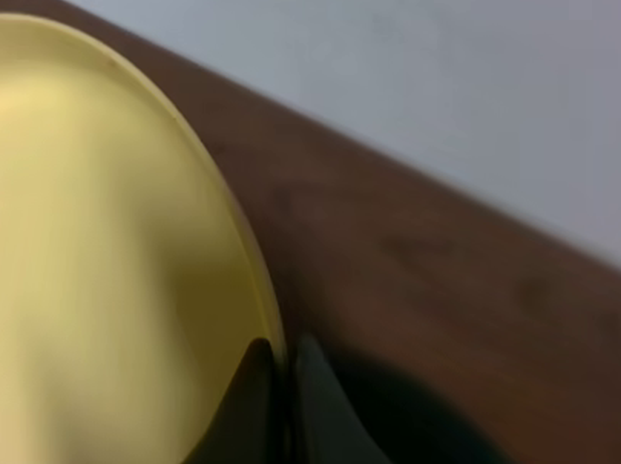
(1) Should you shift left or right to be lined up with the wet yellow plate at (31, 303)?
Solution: Left
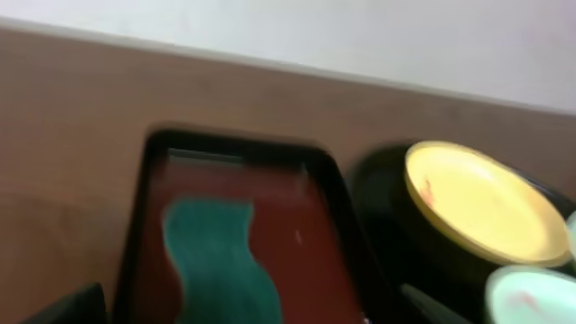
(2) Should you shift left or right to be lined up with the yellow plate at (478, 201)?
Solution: Right
